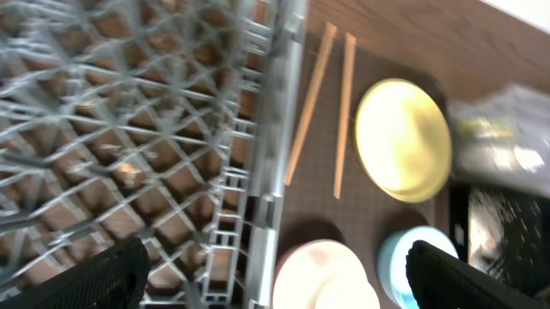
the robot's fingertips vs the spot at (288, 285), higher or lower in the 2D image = Higher.
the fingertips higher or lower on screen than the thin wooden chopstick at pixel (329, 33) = Lower.
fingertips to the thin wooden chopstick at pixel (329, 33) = 7.9 centimeters to the right, then 5.1 centimeters up, then 39.2 centimeters forward.
